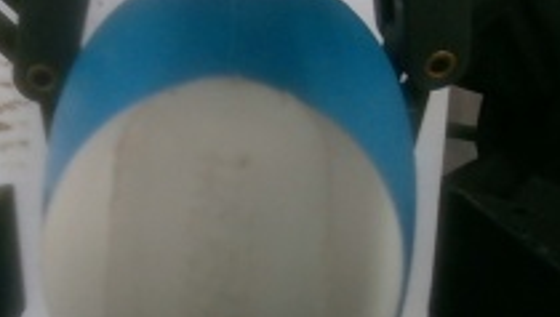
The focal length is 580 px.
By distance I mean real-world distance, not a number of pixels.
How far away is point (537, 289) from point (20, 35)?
0.085 metres

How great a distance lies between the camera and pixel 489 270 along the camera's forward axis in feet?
0.354

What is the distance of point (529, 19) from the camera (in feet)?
1.501

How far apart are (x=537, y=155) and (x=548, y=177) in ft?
0.084

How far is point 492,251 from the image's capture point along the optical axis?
0.108 m

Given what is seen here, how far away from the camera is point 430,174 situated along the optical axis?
32.9cm

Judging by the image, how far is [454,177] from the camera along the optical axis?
0.518 m

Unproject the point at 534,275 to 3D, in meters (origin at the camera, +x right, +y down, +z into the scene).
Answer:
(0.039, 0.018, 0.097)

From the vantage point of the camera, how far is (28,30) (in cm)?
7.3

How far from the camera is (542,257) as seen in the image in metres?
0.096

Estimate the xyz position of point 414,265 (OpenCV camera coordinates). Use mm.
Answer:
(71, 58, 329)

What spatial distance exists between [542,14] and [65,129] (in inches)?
17.18

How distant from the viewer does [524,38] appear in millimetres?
465

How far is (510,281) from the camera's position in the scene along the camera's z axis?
10.2 cm

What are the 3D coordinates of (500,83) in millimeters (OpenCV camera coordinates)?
(170, -58, 505)

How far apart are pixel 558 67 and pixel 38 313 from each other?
15.93 inches
